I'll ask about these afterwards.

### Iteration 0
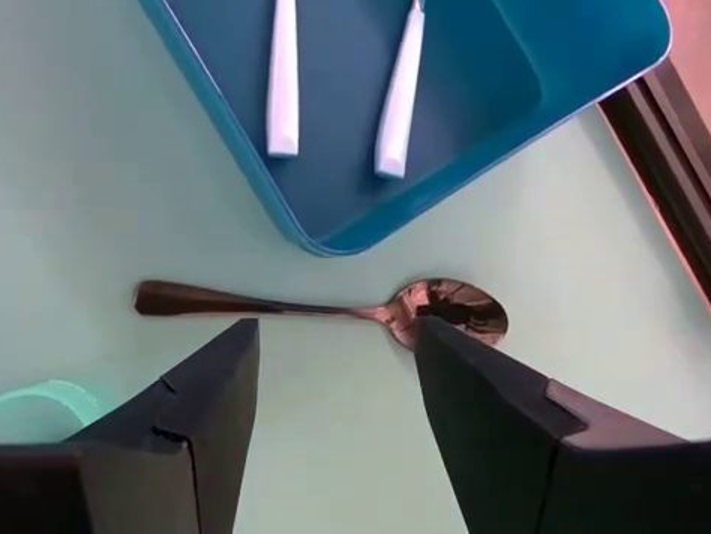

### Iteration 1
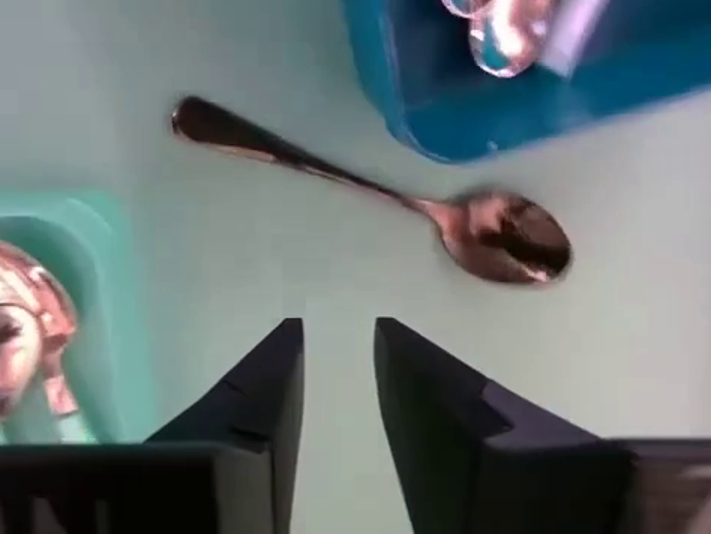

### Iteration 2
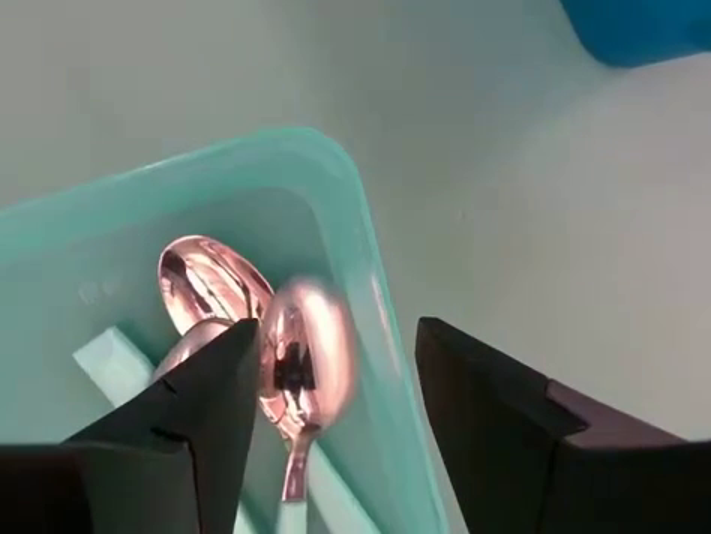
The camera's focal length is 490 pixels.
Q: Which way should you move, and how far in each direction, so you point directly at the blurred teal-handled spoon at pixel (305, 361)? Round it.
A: Left 0.01 m and down 0.04 m.
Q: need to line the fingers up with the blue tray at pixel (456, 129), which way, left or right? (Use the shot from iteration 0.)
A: Right.
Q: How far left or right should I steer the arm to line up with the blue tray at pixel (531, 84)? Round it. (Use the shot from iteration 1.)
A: Right 0.08 m.
